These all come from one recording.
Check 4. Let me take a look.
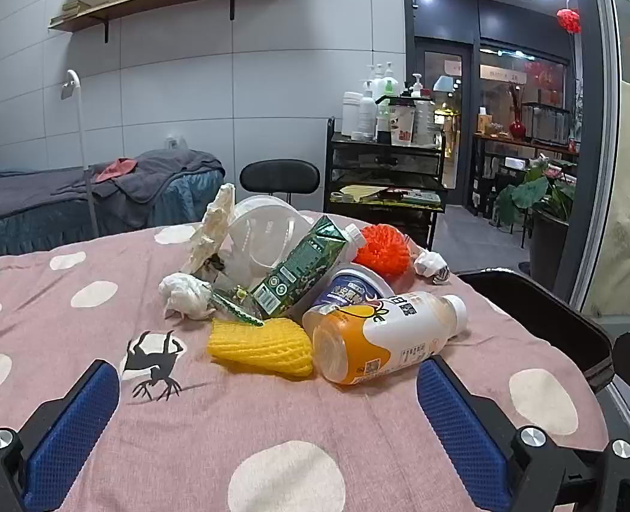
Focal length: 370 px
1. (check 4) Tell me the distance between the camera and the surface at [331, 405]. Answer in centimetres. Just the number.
24.8
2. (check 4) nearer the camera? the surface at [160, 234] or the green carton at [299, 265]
green carton at [299, 265]
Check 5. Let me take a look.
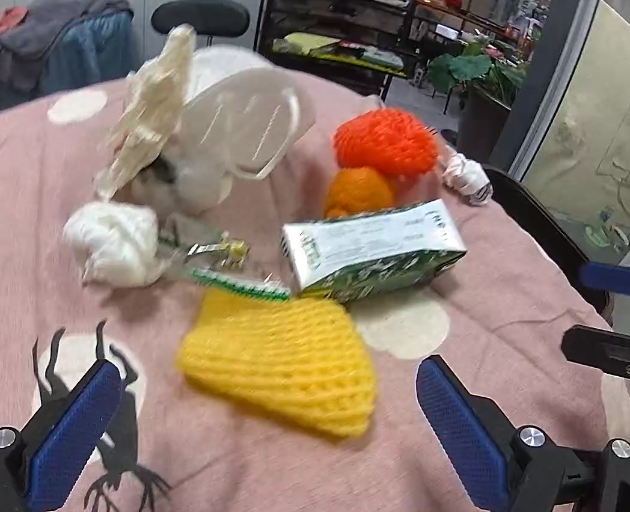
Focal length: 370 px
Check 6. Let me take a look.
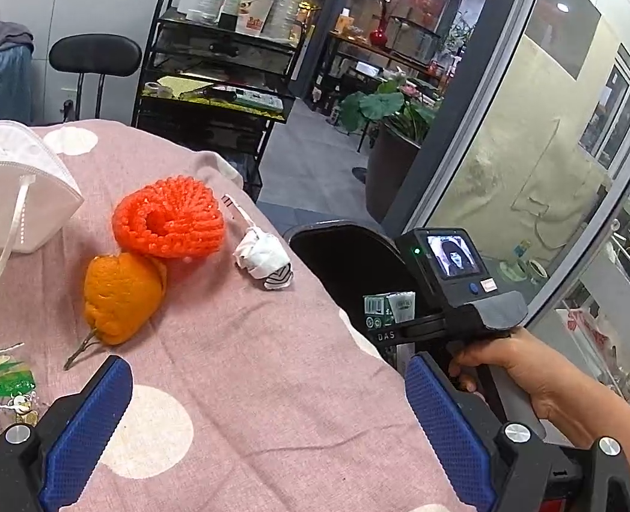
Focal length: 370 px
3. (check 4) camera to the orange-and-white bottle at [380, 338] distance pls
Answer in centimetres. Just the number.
26.2
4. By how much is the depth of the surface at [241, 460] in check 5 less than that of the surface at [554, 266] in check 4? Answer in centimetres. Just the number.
174.5
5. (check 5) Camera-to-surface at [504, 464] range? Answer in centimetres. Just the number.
6.5
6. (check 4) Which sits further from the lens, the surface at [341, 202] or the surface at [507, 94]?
surface at [507, 94]
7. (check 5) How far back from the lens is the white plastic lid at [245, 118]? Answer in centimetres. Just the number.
22.2
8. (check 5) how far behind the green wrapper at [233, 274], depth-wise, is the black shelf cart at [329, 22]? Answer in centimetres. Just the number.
58.6
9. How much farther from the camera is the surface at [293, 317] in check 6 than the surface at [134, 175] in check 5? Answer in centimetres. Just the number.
6.3
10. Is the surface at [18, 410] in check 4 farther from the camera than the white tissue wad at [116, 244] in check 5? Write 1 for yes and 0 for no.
1
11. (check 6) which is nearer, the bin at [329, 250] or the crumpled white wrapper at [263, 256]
crumpled white wrapper
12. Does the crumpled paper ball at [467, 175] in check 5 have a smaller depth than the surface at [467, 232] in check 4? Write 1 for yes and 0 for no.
1
